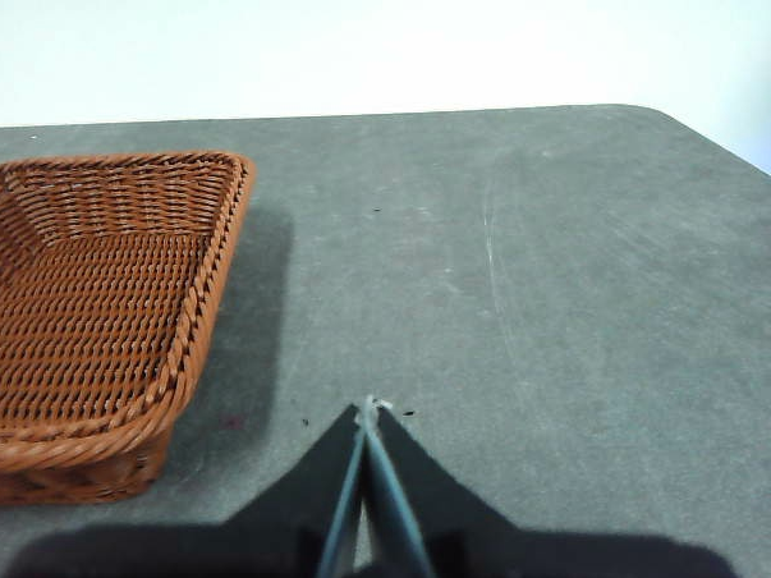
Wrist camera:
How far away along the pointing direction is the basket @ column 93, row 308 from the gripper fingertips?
21.9 cm along the approach axis.

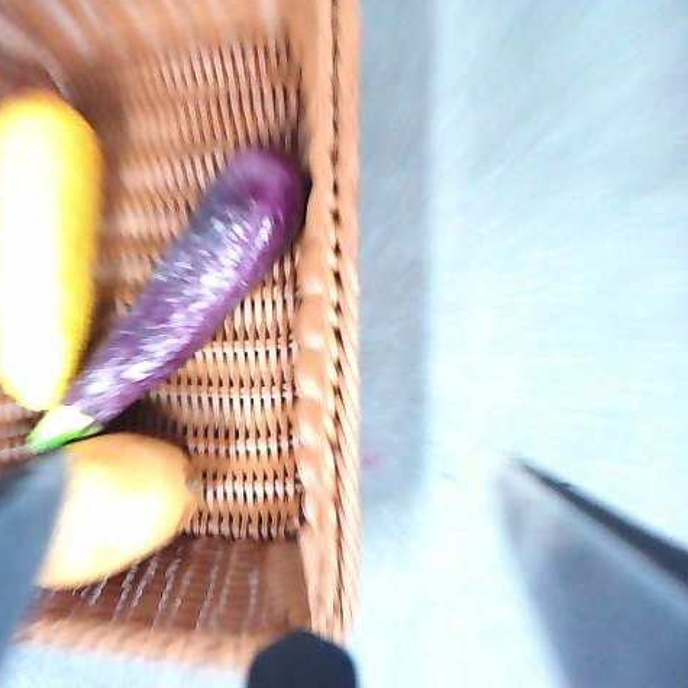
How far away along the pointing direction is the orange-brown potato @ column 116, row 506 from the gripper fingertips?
11.4 cm along the approach axis.

